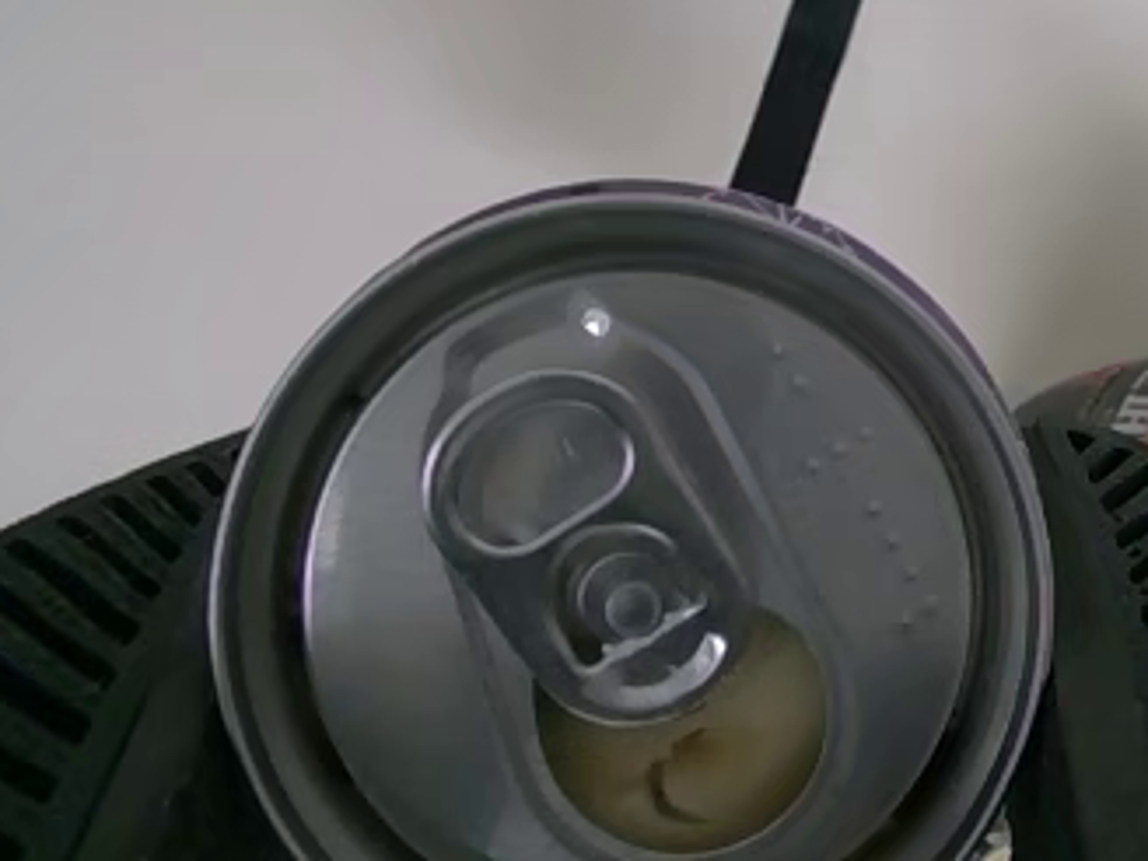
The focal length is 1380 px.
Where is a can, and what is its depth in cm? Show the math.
Location: (635, 572)
Endpoints: (211, 602), (1048, 602)
Apparent size = 1048 - 211 = 837 px
True size: about 5.5 cm
Distance from the camera = focal length * true size / apparent size = 1380 * 5.5 / 837 = 9.1 cm
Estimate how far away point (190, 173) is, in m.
0.343
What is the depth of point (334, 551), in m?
0.091
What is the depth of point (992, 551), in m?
0.093
